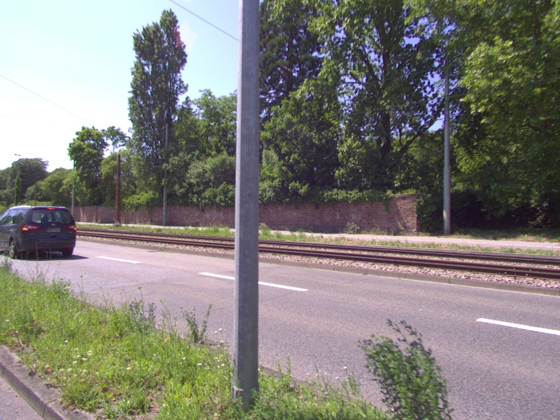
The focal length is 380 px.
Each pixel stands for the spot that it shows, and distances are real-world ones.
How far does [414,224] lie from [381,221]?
2042 millimetres

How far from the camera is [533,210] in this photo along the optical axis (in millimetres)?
30154

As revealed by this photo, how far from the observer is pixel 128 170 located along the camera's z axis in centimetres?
4717

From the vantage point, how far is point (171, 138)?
4021cm

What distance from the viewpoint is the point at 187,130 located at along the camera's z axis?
48.5 meters

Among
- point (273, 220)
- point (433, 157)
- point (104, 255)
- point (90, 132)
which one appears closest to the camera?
point (104, 255)

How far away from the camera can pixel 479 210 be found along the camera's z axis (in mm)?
26640

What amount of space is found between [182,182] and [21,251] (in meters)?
25.4

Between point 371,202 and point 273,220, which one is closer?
point 371,202

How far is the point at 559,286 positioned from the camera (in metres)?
8.27

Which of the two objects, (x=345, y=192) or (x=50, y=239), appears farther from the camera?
(x=345, y=192)

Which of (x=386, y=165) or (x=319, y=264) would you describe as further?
(x=386, y=165)

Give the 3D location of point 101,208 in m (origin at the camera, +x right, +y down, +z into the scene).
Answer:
(-24.92, -0.20, 52.16)

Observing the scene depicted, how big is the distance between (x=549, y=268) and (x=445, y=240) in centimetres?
914

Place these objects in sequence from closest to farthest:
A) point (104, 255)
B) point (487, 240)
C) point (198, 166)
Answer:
point (104, 255), point (487, 240), point (198, 166)

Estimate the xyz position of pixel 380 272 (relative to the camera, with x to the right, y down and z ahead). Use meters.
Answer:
(2.64, 1.59, 10.10)

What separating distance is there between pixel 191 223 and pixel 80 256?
24.1 meters

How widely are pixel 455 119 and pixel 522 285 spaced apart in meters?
19.6

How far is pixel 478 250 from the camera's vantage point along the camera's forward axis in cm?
1500

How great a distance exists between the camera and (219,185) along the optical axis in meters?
33.8

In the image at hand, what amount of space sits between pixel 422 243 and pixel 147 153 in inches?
1196

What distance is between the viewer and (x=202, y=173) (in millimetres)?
35172

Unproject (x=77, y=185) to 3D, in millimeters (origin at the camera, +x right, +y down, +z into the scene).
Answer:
(-31063, -3644, 57036)
